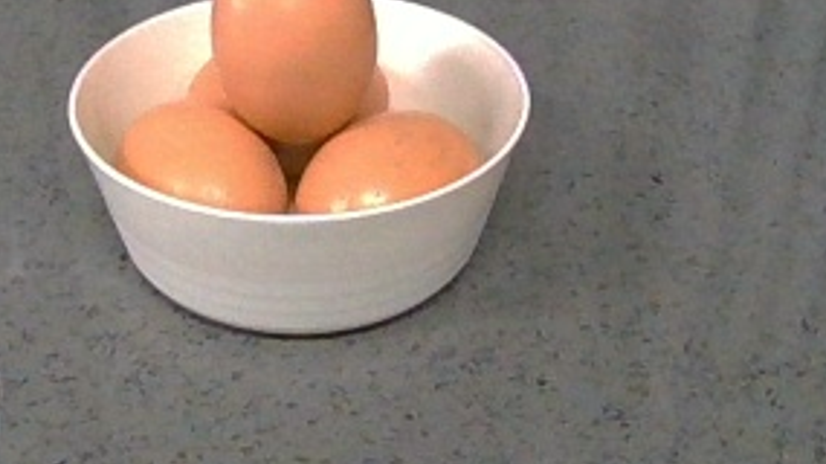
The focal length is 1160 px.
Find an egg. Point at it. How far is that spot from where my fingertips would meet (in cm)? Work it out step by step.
Where the fingertips would meet: pixel (440, 381), depth ≈ 10.0 cm
Egg: pixel (294, 7), depth ≈ 28.2 cm
Ahead = object depth − fingertip depth = 28.2 − 10.0 = 18.2 cm
Right of the fingertips ≈ -2.1 cm
Down from the fingertips ≈ -5.1 cm
Straight-line distance = √(ahead² + right² + down²) = √(18.2² + (-2.1)² + (-5.1)²) = 19.0 cm
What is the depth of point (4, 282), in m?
0.304
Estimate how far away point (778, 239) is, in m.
0.324
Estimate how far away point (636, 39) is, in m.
0.433
